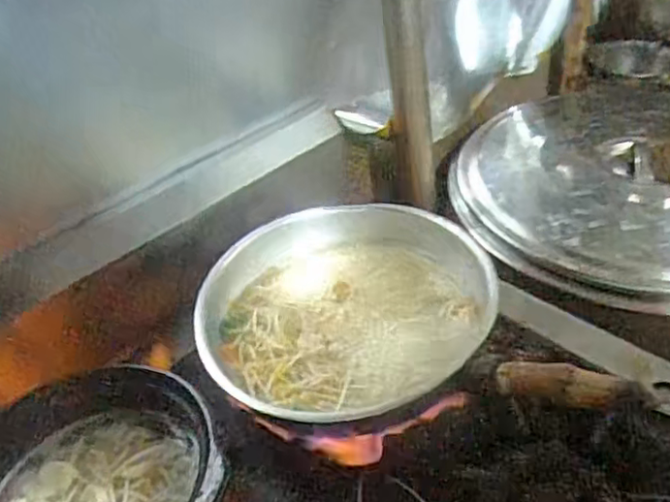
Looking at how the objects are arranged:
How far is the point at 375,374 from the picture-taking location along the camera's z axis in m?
0.64

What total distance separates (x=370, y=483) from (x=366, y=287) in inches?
9.27

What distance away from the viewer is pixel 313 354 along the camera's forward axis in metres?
0.67

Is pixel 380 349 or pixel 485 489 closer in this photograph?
pixel 485 489

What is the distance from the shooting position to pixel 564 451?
23.52 inches

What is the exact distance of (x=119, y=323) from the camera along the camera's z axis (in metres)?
0.76

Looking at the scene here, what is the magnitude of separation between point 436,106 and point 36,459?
732mm

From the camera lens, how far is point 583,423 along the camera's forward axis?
603 mm

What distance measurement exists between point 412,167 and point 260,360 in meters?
0.42

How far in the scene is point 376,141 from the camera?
0.91 meters

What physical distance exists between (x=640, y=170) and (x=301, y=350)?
0.55m

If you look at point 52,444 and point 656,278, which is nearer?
point 52,444

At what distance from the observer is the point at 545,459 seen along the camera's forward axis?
59.6 cm

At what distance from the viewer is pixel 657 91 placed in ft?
3.50

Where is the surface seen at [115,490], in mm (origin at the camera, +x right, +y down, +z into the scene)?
(-181, 199, 543)

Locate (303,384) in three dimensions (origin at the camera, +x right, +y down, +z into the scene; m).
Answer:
(-0.031, 0.132, 0.642)

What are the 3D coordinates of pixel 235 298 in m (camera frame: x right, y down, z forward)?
(-0.118, 0.057, 0.769)

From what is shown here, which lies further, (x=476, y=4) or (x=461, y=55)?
(x=461, y=55)

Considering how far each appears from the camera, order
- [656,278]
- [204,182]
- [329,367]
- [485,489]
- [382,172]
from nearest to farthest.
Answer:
[485,489]
[329,367]
[656,278]
[204,182]
[382,172]

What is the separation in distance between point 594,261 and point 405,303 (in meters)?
0.24

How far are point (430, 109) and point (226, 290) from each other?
45.3cm

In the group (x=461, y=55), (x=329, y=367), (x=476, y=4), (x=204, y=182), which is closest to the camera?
(x=329, y=367)

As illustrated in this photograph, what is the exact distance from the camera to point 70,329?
0.75 meters
